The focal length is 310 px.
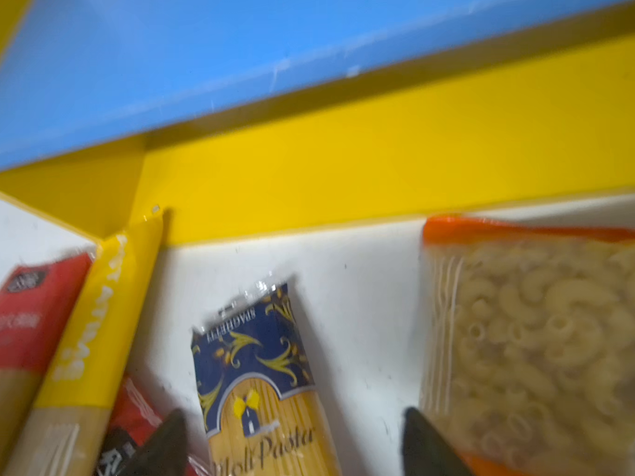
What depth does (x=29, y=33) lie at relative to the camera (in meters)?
0.211

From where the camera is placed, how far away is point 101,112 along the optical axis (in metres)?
0.148

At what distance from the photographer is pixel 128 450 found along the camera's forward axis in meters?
0.192

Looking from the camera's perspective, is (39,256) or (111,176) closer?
(111,176)

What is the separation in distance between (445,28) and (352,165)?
0.482 ft

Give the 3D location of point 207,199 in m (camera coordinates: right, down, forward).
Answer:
(-0.103, -0.033, 0.286)

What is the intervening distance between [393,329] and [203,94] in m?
0.174

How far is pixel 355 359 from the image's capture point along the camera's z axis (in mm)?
214

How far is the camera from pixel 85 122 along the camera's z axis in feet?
0.488

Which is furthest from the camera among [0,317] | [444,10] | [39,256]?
[39,256]

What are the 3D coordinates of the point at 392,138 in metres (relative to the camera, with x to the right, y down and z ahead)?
(0.059, -0.074, 0.258)

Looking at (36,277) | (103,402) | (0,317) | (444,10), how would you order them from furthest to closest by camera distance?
(36,277)
(0,317)
(103,402)
(444,10)

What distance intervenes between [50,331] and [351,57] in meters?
0.282

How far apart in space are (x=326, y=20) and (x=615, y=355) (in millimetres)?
168

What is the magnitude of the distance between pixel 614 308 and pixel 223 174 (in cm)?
27.5

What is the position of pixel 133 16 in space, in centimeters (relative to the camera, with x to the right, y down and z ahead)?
(-10.7, -11.9, 17.5)

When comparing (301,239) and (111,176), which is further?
(111,176)

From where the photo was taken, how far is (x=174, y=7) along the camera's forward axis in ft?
0.543

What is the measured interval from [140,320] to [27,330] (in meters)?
0.079

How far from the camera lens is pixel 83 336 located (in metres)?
0.218

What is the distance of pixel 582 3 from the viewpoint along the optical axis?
0.353 feet

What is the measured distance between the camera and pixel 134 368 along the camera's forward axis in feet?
0.833
